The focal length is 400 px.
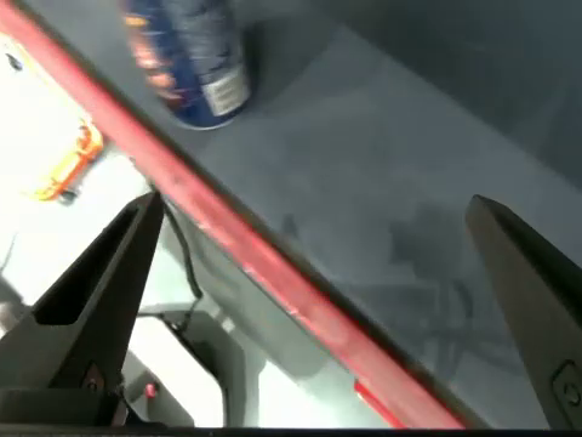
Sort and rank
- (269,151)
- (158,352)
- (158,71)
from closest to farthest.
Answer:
(158,71) < (269,151) < (158,352)

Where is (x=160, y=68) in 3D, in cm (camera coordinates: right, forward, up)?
(-7.2, 21.7, 8.3)

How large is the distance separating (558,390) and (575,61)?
0.896ft

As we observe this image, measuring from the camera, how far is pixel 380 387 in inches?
9.01

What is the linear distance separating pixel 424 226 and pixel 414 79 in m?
0.105

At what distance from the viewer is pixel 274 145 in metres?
0.268

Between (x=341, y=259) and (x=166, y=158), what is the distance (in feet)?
0.446

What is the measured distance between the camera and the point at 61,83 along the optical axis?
11.57 inches

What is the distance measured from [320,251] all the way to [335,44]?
15.3 cm

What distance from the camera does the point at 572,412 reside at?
0.256 ft

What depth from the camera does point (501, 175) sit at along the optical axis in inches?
9.86

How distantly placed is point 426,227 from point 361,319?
6.9cm

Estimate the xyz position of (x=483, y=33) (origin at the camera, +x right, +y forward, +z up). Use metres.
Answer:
(0.137, 0.279, 0.132)

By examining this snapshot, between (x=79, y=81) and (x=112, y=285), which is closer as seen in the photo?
(x=112, y=285)

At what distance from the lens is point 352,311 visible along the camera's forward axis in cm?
23.9

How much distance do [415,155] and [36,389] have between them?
24.1 cm

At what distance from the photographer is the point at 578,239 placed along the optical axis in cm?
23.6

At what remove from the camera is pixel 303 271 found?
0.814 ft

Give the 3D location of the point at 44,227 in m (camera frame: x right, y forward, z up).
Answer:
(-0.774, 1.228, -0.029)

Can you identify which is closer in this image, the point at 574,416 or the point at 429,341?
the point at 574,416

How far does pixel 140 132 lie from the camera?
27.5 centimetres

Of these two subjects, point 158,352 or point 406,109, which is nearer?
point 406,109

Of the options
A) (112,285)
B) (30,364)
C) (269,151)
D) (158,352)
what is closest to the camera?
(30,364)
